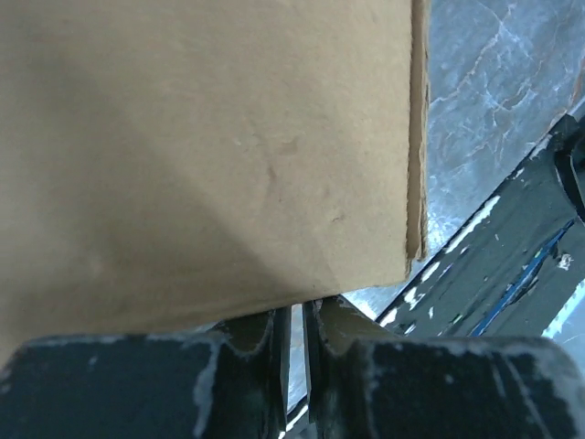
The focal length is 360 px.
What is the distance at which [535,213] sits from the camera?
22.1 cm

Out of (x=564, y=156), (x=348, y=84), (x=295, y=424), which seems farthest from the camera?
(x=564, y=156)

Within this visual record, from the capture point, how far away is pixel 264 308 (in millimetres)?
93

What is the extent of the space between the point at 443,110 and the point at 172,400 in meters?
0.18

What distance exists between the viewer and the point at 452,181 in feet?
0.62

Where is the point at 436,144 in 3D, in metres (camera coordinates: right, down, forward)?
(0.070, -0.038, 0.181)

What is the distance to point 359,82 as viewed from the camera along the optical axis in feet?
0.44

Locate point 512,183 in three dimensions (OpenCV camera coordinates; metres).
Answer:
(0.127, -0.021, 0.209)

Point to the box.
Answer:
[211,147]

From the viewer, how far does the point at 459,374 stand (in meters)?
0.03

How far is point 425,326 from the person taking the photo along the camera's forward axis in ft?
0.65

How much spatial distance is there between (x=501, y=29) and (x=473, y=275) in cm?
13.5

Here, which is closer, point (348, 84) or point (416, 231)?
point (348, 84)

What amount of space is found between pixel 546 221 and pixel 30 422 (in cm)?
26.8

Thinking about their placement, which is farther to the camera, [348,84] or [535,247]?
[535,247]

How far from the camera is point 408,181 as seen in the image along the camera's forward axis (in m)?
0.17

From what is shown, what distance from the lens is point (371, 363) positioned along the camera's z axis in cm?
3.3

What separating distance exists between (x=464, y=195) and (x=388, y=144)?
7.2cm
